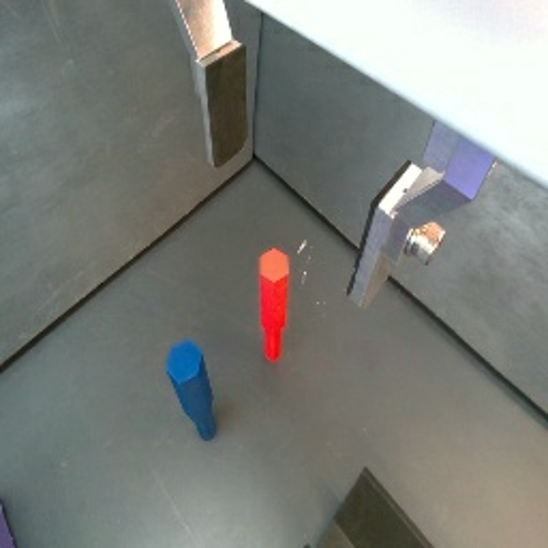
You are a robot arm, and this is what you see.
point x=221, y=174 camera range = 16.3 inches
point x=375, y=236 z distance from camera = 4.5 inches
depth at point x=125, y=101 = 13.8 inches
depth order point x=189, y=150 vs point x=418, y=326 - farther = Point x=189, y=150
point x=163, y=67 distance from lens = 14.6 inches
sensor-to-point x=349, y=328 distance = 13.0 inches
